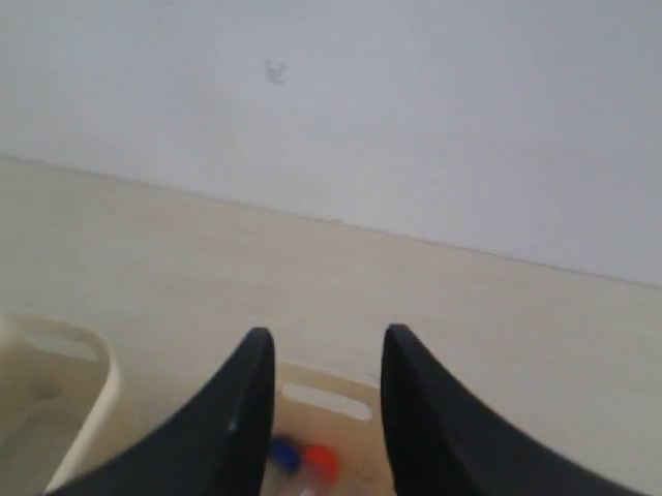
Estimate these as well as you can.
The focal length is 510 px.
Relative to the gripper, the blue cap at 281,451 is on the left.
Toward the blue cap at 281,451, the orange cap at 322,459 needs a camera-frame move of 3.8 cm left, 0.8 cm up and 0.1 cm back.
